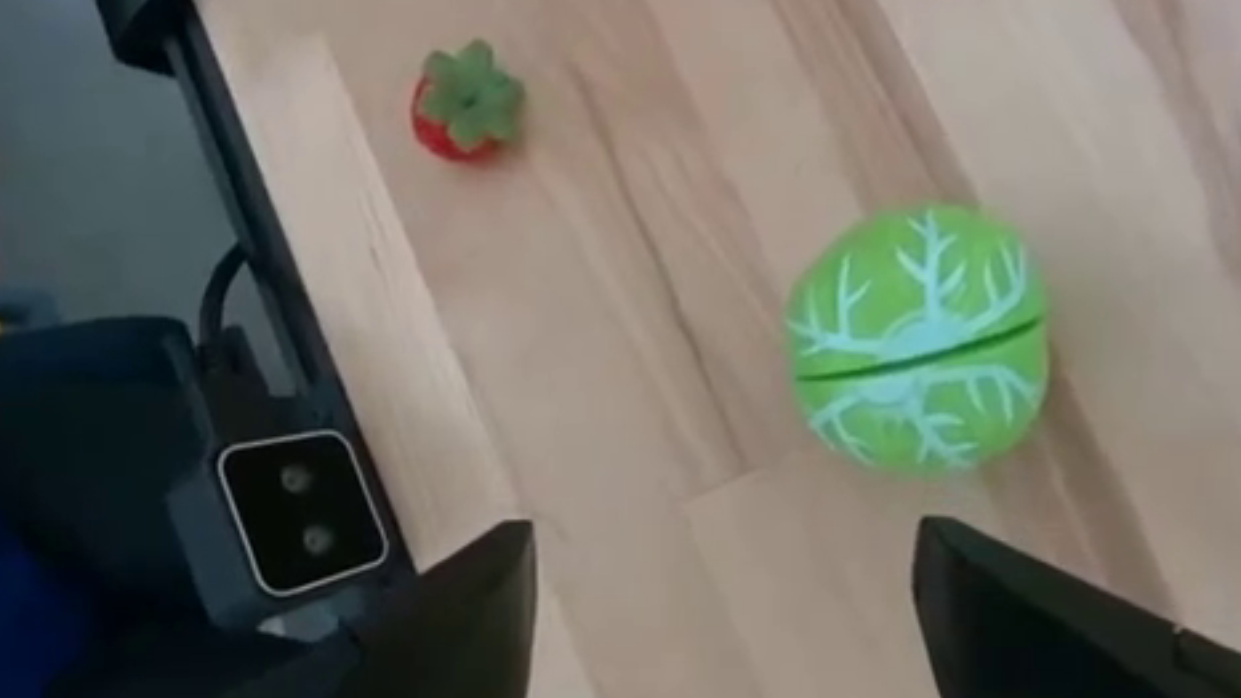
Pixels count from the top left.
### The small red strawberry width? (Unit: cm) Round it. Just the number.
3

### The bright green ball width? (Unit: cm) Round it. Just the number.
5

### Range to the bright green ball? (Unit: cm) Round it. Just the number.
15

